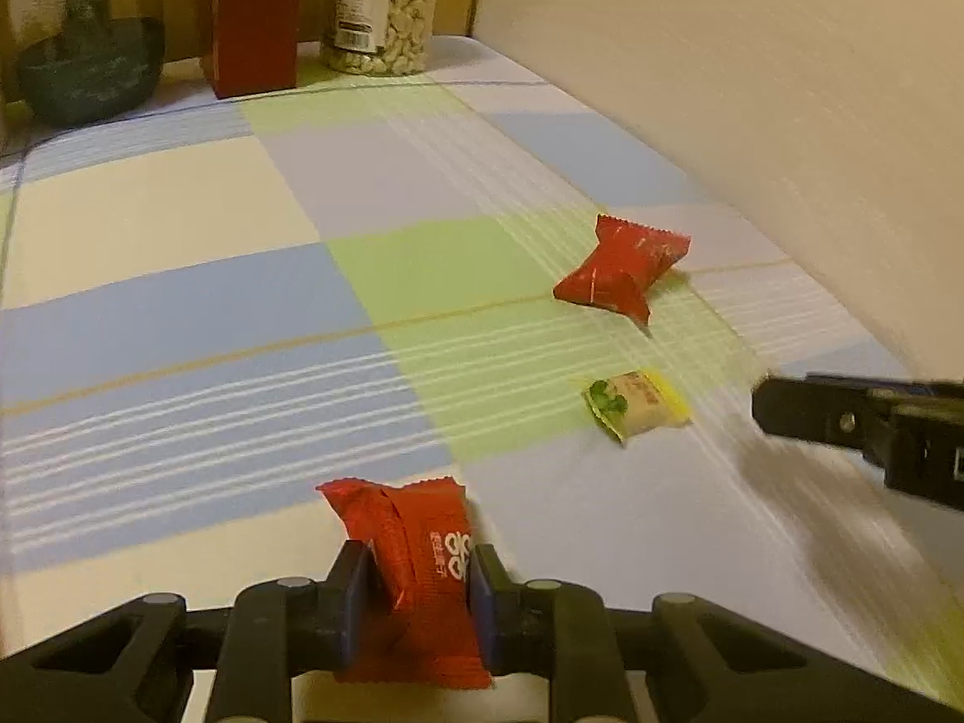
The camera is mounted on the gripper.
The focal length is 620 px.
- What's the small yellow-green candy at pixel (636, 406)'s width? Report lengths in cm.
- 2.5 cm
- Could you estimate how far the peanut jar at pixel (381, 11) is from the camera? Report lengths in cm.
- 42.9 cm
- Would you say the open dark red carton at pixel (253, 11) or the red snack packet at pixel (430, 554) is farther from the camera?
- the open dark red carton
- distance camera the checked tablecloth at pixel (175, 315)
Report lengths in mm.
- 255 mm
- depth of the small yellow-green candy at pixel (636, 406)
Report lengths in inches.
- 9.0 in
